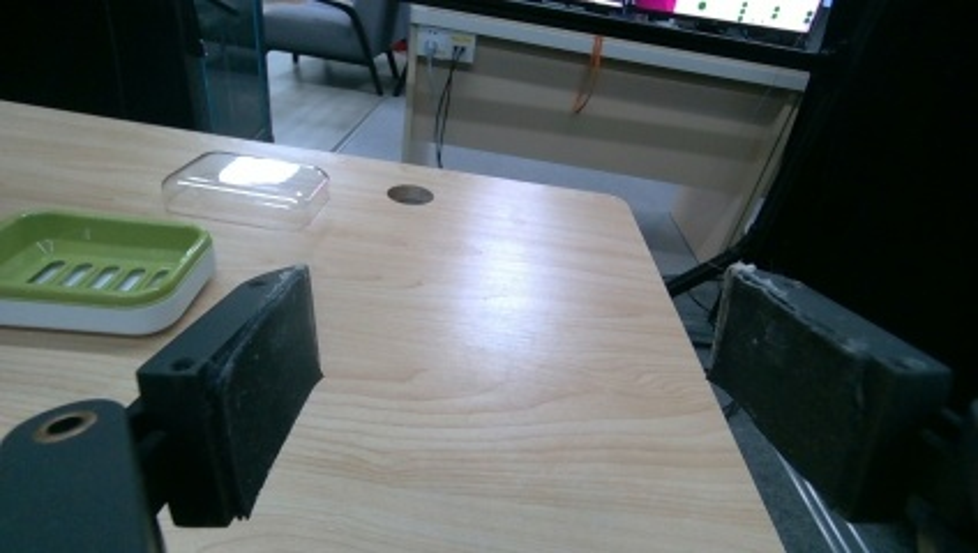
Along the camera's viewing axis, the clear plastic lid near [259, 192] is 44 cm out.
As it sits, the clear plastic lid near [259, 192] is 3 cm tall.
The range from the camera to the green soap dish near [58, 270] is 33 cm.
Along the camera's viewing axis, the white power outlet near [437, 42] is 145 cm out.
